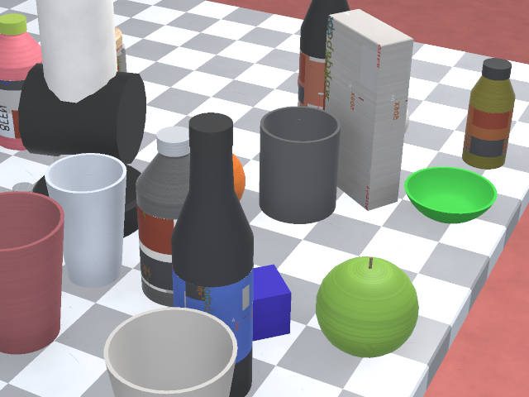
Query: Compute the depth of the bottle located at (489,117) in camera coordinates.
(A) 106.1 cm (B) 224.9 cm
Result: A
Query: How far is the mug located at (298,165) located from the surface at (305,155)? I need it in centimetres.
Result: 1.2 cm
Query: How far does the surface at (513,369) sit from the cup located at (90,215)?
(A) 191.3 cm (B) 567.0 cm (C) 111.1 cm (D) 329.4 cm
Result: C
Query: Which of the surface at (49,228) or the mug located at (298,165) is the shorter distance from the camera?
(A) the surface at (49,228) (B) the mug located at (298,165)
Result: A
